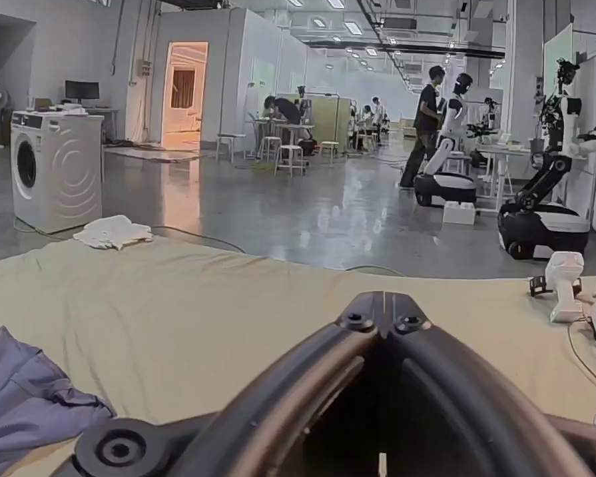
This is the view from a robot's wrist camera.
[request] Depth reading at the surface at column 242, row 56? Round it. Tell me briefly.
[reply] Close to 6.6 m.
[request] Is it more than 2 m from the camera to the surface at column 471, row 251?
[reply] yes
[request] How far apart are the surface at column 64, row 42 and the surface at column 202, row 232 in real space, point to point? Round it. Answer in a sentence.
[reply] It's about 6.0 m.
